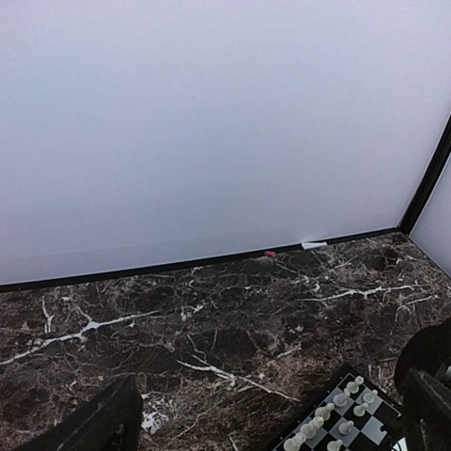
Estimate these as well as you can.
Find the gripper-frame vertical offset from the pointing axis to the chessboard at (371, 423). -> Down: 0.287 m
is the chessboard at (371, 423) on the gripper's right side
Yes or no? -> Yes
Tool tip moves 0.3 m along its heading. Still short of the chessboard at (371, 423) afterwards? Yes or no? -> No
